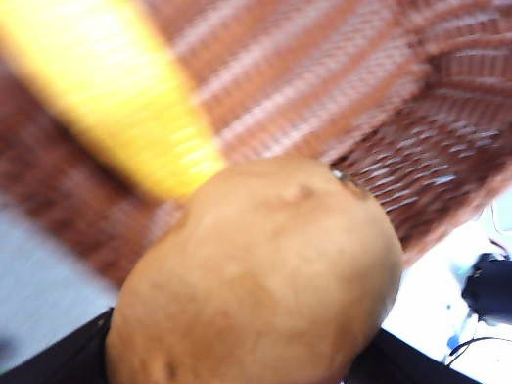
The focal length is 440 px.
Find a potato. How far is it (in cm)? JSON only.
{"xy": [254, 310], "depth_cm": 8.1}
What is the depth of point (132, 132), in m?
0.22
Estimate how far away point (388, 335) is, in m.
0.11
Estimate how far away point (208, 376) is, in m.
0.08
